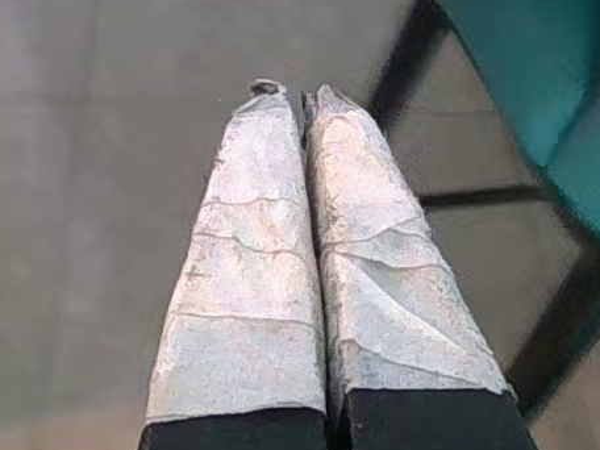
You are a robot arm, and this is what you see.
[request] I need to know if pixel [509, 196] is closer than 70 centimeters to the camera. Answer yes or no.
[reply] no
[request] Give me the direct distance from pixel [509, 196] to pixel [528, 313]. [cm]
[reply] 16.0
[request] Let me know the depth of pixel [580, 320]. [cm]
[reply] 55.9
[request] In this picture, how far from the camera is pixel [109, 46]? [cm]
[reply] 127.0
